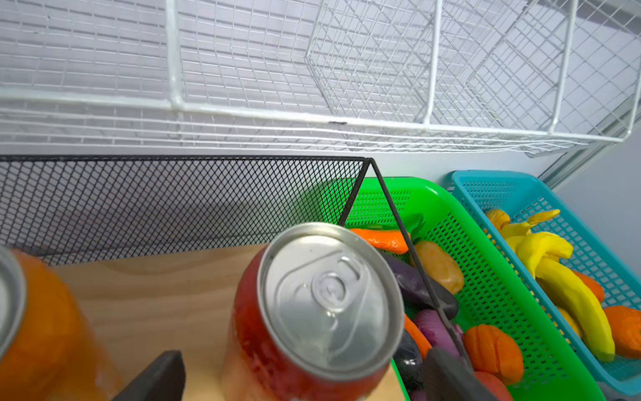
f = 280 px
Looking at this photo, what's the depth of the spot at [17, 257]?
~7.4 cm.

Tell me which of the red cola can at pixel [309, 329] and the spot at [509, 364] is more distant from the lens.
The spot at [509, 364].

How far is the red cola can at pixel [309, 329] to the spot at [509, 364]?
~40.0 cm.

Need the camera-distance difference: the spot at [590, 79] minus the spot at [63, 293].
~40.4 cm.

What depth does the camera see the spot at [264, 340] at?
~8.5 cm.

